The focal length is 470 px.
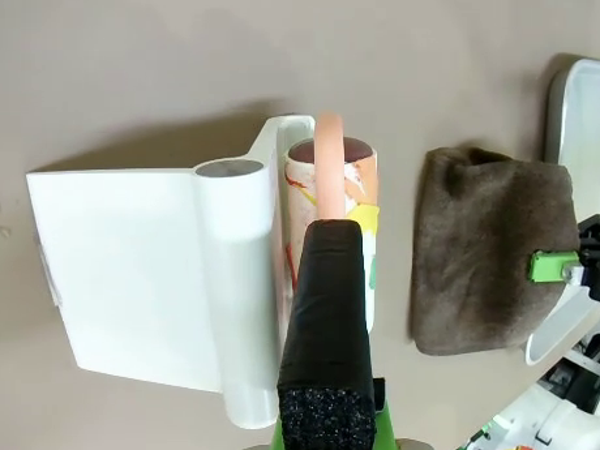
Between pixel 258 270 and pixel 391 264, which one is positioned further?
pixel 391 264

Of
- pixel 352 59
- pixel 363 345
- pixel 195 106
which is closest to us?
pixel 363 345

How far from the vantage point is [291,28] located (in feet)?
0.782

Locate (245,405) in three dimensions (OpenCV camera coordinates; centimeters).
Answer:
(-2.2, 7.2, 17.9)

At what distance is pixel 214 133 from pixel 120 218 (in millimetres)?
74

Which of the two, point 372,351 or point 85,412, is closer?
point 85,412

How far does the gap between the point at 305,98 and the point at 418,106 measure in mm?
95

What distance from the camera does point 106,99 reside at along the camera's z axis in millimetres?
195

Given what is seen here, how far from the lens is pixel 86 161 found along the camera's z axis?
198 mm

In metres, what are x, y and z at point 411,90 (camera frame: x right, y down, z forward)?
(0.074, -0.090, 0.303)

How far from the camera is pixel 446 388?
457 mm

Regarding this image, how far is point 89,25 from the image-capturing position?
7.08 inches

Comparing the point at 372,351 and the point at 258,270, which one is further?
the point at 372,351

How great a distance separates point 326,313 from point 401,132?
0.220 metres

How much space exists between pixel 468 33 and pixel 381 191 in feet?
0.463

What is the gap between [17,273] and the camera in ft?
0.625

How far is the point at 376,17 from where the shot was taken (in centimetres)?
26.8

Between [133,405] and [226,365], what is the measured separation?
0.111m

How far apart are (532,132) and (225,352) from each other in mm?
373

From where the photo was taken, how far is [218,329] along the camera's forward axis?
6.69 inches

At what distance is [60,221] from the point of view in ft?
0.607

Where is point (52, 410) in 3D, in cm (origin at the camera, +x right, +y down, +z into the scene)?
(-13.4, 9.8, 21.7)

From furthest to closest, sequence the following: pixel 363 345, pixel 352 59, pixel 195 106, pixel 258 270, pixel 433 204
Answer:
pixel 433 204
pixel 352 59
pixel 195 106
pixel 258 270
pixel 363 345
